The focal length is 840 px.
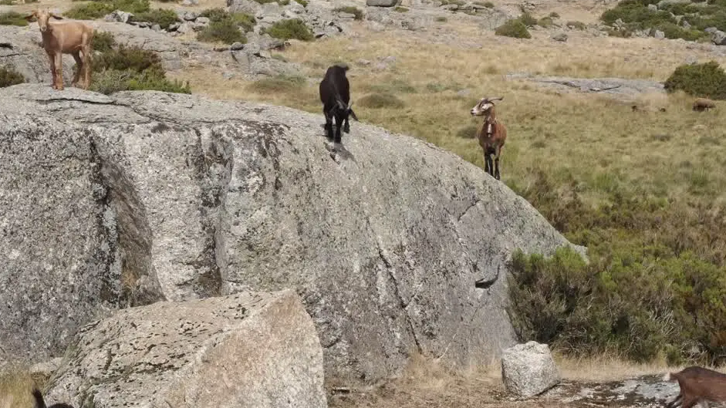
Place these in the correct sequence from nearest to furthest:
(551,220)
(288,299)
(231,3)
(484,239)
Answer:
(288,299)
(484,239)
(551,220)
(231,3)

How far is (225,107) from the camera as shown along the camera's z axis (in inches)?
487

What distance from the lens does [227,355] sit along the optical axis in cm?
719

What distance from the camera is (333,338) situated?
10.1 meters

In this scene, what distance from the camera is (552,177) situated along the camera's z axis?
24.7 metres

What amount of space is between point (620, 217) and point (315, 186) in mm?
11197

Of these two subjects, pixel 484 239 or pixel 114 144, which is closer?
pixel 114 144

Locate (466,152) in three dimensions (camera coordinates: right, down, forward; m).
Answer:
(3.27, -1.64, 27.01)

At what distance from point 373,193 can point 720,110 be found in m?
29.4

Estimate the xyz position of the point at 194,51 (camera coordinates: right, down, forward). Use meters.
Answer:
(-8.44, -7.63, 41.80)

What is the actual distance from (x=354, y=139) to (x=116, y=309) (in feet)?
13.7

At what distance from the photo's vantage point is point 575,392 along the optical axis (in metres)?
10.7

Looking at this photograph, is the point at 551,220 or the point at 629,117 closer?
the point at 551,220

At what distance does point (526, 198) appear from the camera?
2108cm

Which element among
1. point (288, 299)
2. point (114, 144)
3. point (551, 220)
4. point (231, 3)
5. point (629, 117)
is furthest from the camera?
point (231, 3)

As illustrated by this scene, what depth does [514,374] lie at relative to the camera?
10612mm

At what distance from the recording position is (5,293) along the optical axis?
8.68 m

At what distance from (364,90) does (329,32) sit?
1462cm

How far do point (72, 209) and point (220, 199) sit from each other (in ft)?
5.56

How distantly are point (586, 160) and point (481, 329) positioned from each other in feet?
54.6

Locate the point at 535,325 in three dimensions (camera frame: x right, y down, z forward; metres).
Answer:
(2.71, 1.91, 13.49)

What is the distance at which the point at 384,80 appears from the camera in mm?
42156

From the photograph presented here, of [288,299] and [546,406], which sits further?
[546,406]
